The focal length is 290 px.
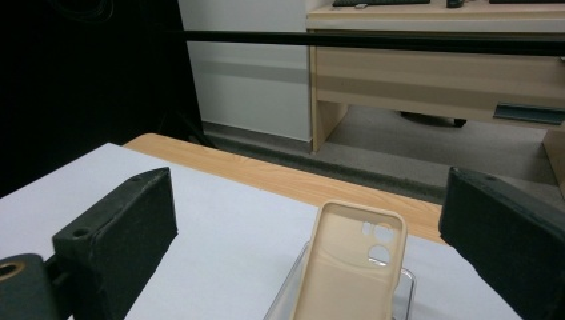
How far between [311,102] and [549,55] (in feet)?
3.146

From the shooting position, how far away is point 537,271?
0.209 ft

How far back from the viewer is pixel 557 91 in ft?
3.376

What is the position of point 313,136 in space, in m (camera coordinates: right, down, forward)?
(0.182, -0.129, 1.647)

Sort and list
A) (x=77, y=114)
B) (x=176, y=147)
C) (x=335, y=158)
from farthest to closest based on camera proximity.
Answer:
1. (x=335, y=158)
2. (x=77, y=114)
3. (x=176, y=147)

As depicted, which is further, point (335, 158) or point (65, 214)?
point (335, 158)

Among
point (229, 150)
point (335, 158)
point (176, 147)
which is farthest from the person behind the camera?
point (229, 150)

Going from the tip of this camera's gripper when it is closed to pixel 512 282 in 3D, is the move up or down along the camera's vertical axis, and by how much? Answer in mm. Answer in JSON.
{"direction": "down", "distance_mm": 23}

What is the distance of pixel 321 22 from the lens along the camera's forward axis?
4.133 ft

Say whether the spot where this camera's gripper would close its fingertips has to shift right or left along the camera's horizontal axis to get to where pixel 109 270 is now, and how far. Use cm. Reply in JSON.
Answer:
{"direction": "left", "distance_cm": 4.6}

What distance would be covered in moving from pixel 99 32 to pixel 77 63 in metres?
0.165

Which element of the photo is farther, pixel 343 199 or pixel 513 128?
pixel 513 128

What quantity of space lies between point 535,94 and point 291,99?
1025 millimetres

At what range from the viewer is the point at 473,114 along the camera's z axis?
1.204 metres

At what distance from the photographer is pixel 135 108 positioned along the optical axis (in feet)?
4.833

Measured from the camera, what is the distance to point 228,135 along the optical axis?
193.9 cm

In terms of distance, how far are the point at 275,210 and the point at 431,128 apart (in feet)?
5.649

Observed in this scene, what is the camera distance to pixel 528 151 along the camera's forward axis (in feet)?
5.103

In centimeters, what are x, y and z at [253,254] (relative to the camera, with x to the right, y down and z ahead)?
(-3.5, 11.8, 36.1)

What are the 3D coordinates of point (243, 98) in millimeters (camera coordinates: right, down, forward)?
(-228, -364, 1719)

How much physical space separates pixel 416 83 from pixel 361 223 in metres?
1.171

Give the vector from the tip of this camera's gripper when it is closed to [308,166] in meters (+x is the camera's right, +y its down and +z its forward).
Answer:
(0.138, 0.030, 1.487)

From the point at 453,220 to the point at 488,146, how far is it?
1.898 meters

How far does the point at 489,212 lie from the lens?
0.076 meters

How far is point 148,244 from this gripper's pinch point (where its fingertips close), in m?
0.059

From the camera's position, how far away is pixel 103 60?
1291mm
